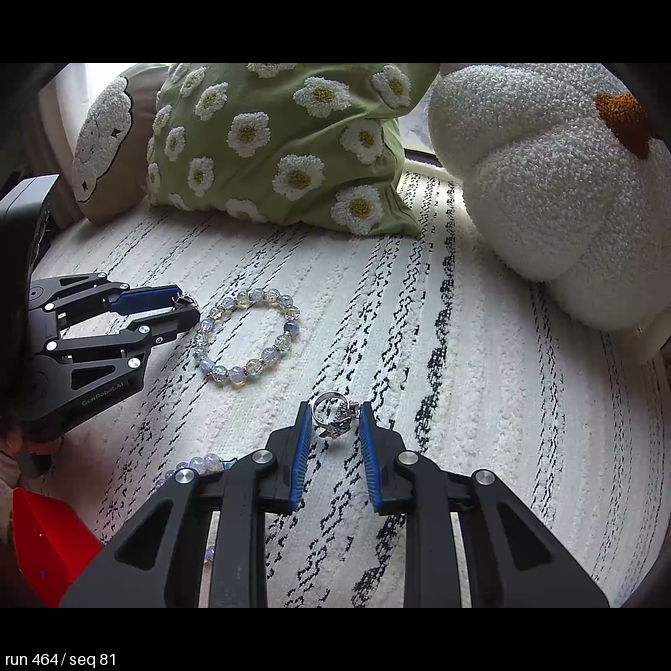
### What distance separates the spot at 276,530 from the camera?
10.3 centimetres.

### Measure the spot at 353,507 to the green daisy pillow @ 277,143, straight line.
26.4 centimetres.

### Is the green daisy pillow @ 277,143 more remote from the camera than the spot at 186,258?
No.

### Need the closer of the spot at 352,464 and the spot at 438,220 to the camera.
The spot at 352,464.

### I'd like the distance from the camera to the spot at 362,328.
16.7 centimetres.

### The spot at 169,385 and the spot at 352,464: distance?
12.7 centimetres.

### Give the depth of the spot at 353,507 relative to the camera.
11.0 centimetres.

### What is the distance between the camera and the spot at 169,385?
14.7 centimetres.

